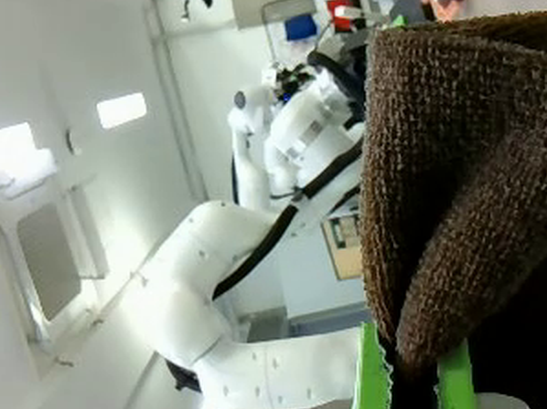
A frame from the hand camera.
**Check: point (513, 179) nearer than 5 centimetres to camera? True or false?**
false

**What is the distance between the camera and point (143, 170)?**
464 centimetres

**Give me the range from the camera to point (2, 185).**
277 centimetres

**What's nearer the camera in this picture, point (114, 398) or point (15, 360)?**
point (15, 360)

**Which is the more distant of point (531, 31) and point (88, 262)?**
point (88, 262)

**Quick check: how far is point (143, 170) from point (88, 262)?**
138 centimetres

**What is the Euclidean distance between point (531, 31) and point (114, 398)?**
347 centimetres

